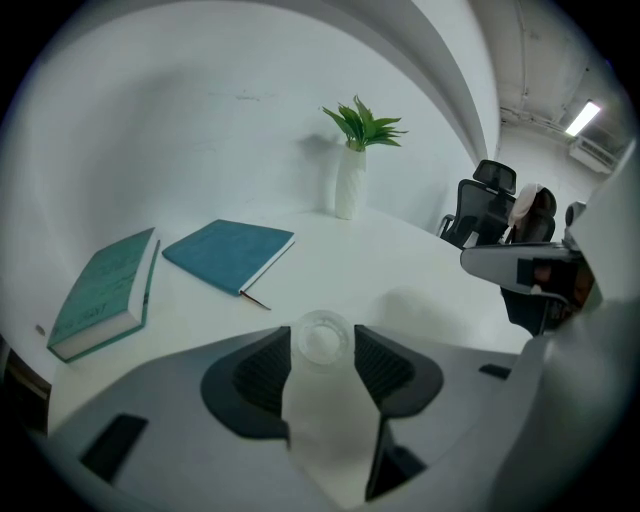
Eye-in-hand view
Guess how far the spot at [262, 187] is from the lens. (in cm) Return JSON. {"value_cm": 33}
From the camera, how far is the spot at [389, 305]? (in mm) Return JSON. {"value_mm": 165}
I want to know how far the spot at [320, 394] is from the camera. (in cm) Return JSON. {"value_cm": 9}
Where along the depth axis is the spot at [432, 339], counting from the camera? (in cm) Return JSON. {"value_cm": 13}
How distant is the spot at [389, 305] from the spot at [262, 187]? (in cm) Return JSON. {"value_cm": 35}
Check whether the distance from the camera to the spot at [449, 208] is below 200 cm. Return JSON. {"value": true}
